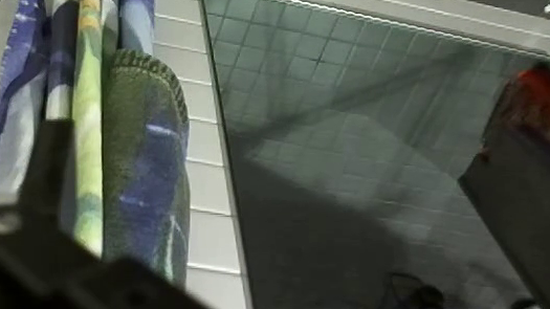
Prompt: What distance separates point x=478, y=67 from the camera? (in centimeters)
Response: About 154 centimeters from the camera.

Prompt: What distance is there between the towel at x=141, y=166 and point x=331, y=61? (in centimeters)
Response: Roughly 104 centimeters in a straight line.

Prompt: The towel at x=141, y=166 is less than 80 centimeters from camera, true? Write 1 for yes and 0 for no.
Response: 1

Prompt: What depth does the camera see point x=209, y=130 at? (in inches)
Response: I'd say 36 inches.

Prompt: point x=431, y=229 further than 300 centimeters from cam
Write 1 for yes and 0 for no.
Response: 0

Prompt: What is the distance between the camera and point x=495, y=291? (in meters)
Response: Close to 2.12 meters.

